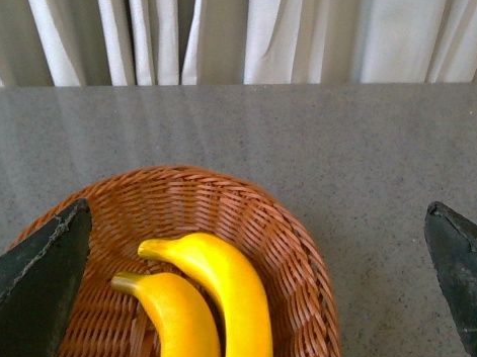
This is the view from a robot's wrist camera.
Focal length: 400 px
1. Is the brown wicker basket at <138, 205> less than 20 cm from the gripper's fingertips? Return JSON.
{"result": false}
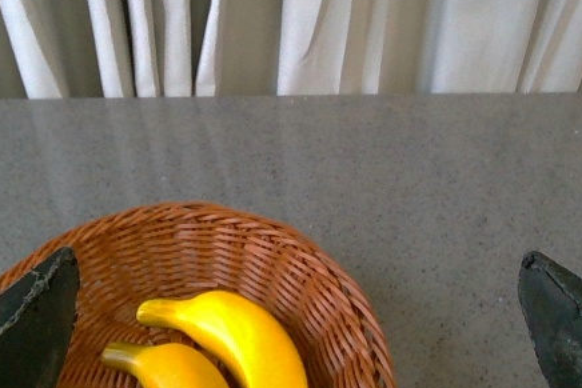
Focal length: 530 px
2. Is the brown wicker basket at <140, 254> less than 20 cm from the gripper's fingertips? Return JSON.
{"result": false}
